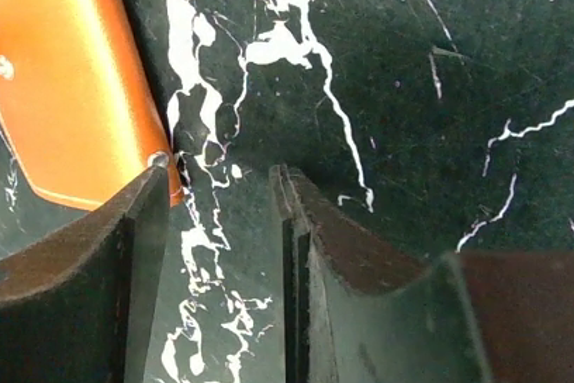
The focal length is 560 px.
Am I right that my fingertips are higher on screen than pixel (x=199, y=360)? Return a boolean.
true

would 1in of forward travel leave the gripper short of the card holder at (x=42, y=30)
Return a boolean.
true

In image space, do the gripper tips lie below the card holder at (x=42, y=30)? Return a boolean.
true

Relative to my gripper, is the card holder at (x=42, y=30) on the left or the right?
left

